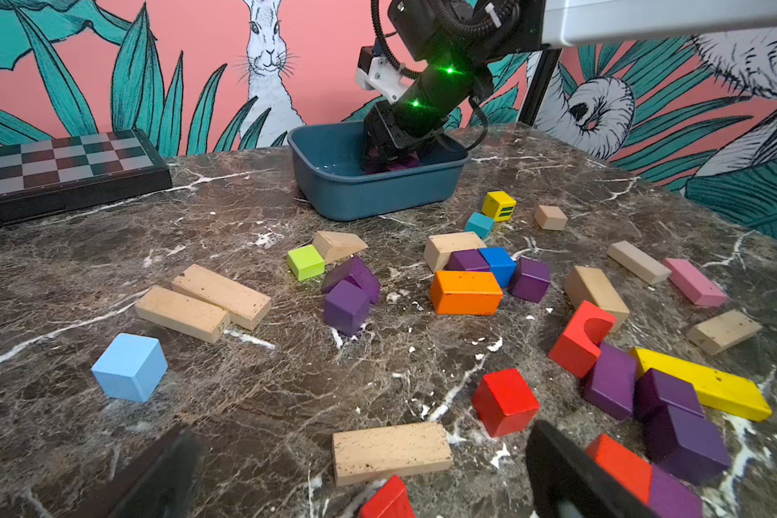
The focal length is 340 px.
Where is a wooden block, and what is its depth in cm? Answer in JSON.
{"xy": [406, 449], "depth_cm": 21.5}
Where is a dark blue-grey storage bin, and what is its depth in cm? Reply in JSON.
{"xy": [346, 194], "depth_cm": 40.4}
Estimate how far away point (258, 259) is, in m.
0.359
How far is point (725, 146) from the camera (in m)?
0.582
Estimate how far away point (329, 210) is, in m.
0.416
